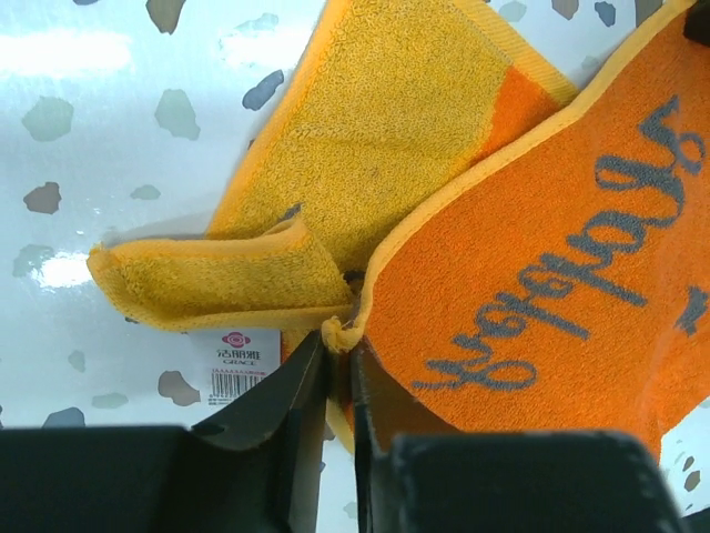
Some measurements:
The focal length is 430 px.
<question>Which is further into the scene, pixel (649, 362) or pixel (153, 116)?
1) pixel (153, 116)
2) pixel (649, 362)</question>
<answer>2</answer>
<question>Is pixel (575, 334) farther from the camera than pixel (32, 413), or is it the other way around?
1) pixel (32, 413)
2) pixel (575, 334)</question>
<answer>2</answer>
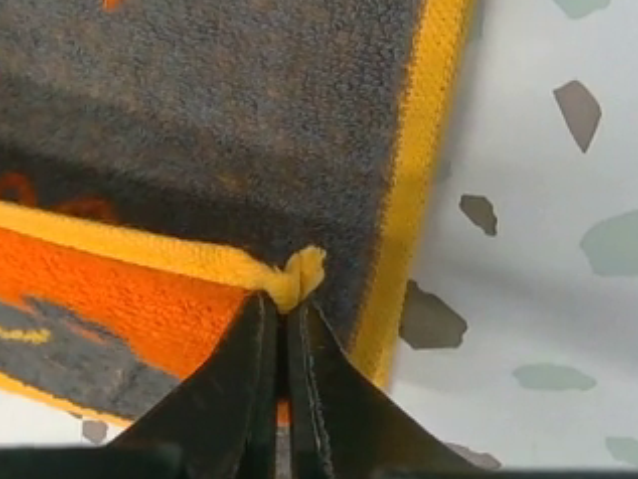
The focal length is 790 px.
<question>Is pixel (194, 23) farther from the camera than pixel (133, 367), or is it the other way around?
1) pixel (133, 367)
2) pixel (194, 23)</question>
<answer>1</answer>
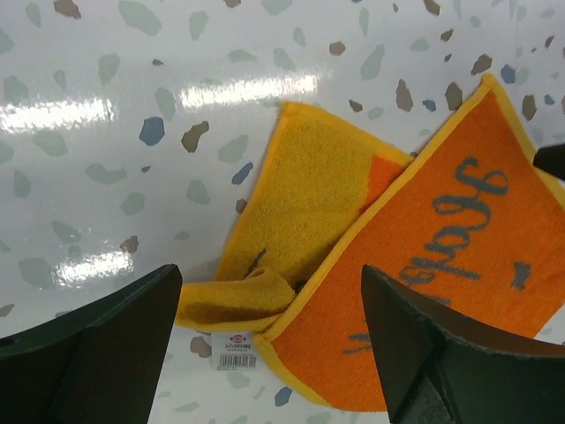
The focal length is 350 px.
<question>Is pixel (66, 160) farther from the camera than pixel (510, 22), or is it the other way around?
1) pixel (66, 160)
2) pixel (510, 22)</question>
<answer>2</answer>
